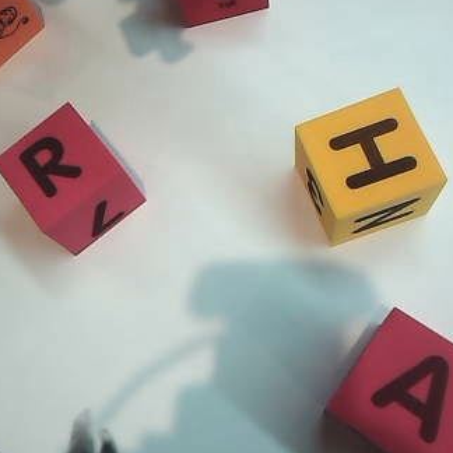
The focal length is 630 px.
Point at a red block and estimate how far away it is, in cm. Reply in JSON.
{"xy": [418, 397], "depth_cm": 25.2}
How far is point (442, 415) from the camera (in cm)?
24.9
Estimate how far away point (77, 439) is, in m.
0.32
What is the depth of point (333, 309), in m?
0.32
